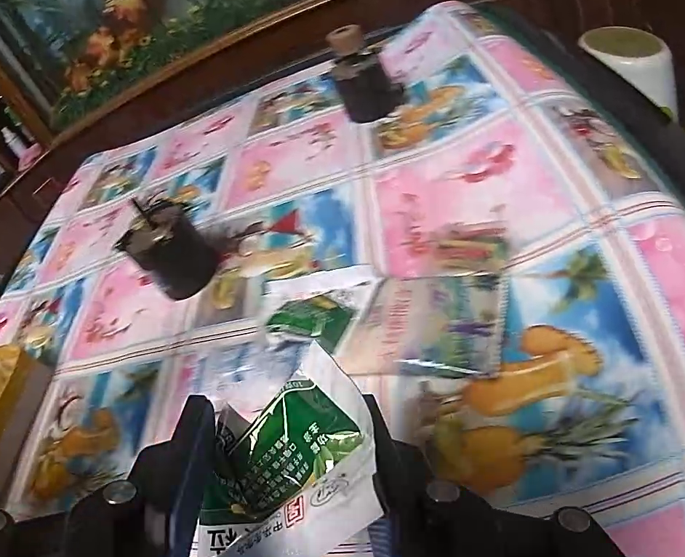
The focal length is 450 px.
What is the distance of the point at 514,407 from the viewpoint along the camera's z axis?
0.20 m

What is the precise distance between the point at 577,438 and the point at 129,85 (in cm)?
150.5

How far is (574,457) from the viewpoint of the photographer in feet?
0.55

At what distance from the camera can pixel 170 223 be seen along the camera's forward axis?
318mm

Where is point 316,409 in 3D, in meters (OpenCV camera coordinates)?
(-0.006, 0.034, 0.112)

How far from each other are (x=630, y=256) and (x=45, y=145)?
1.72m

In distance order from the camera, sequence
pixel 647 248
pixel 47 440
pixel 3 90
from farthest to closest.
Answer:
pixel 3 90 → pixel 47 440 → pixel 647 248

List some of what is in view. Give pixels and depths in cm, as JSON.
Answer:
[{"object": "patterned tablecloth", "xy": [650, 308], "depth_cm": 18.5}]

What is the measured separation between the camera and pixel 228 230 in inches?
15.28

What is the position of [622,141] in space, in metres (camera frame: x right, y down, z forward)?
(0.202, -0.097, 0.264)

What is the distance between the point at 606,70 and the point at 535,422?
1.176ft

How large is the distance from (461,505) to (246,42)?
4.386 ft

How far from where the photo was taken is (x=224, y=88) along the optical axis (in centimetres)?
125.1

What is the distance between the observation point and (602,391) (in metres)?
0.18

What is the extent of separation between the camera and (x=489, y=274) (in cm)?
24.5

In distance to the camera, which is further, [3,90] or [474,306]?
[3,90]

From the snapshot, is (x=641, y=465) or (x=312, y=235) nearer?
(x=641, y=465)

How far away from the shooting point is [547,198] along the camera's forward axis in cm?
26.1
